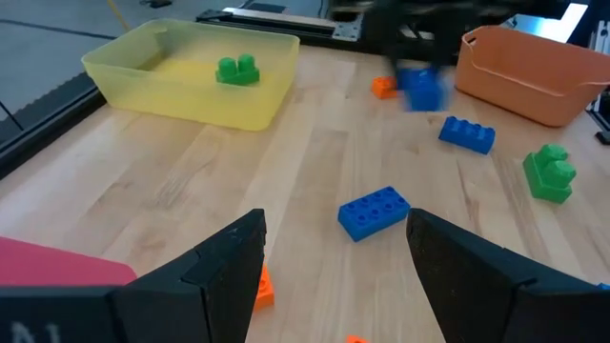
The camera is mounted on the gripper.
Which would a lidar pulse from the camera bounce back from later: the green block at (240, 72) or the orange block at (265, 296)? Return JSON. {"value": "the green block"}
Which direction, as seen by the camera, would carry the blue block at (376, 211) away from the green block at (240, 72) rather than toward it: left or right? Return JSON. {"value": "right"}
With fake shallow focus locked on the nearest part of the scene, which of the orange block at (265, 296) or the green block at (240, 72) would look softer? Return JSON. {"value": "the green block"}
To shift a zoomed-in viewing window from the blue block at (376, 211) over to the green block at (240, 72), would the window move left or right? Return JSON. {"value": "left"}
